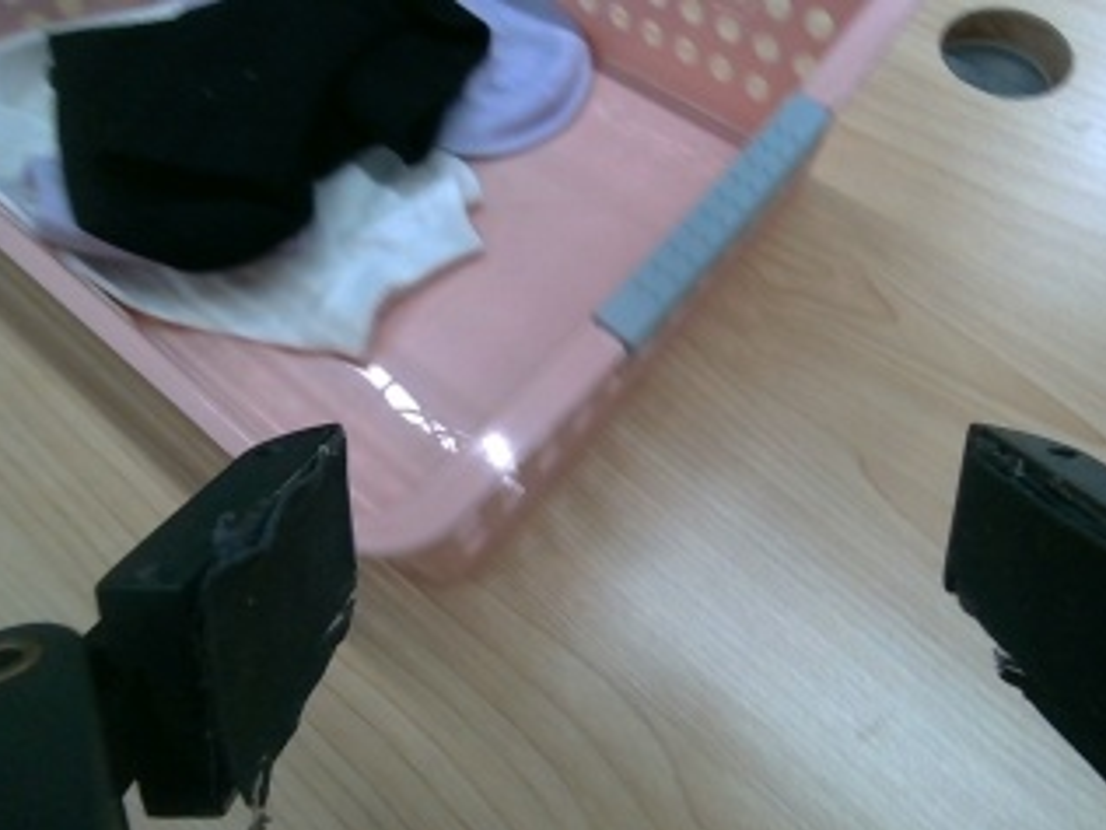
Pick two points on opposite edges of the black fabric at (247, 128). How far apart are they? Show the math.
Actual size ≈ 13.3 cm
Edges: (63, 167), (461, 85)
Size in the image = sqrt((461 - 63)^2 + (167 - 85)^2) = 406 px
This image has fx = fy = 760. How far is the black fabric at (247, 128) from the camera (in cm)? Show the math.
Depth = focal length * actual size / size in the image = 760 * 13.3 / 406 = 24.9 cm
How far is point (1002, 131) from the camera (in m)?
0.277
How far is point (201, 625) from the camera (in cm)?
6.3
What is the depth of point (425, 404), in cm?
24.1
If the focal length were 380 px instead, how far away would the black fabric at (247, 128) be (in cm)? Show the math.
Depth = focal length * actual size / size in the image = 380 * 13.3 / 406 = 12.4 cm
